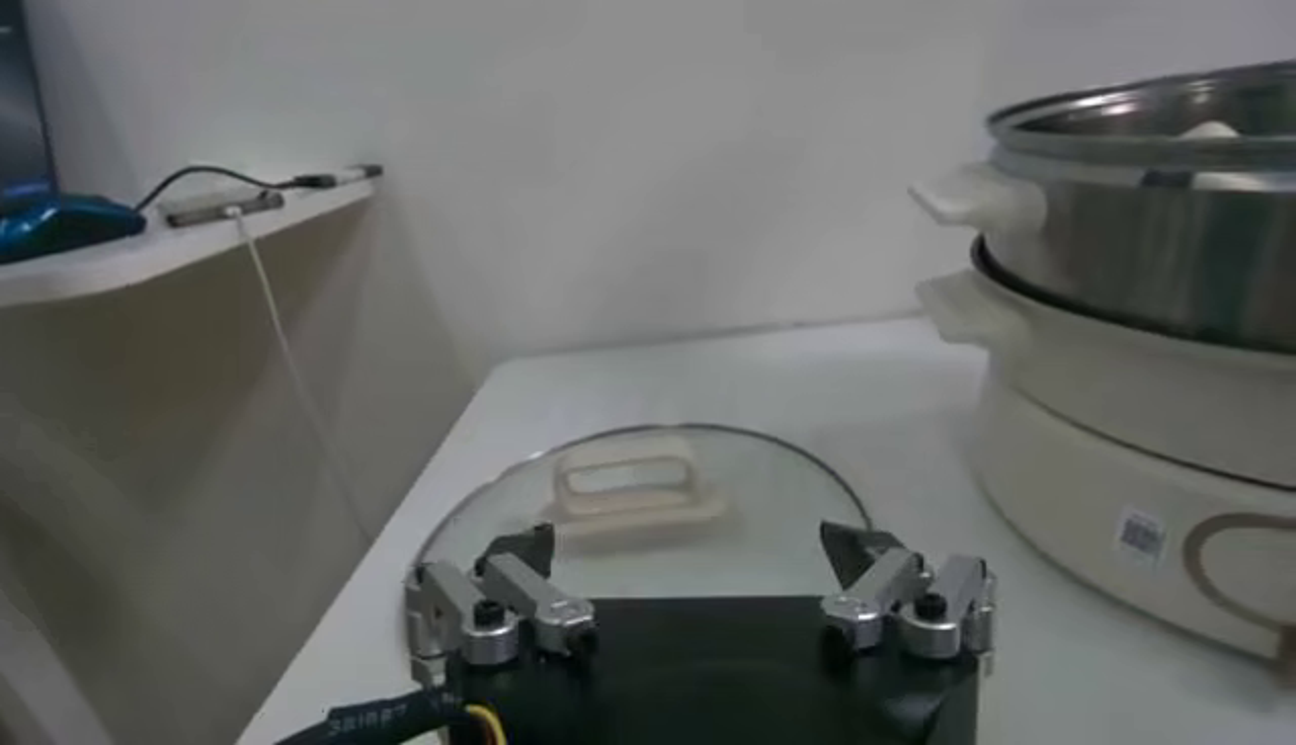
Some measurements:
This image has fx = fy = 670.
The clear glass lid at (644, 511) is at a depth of 16 inches.
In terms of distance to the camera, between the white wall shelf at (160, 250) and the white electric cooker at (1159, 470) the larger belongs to the white wall shelf.
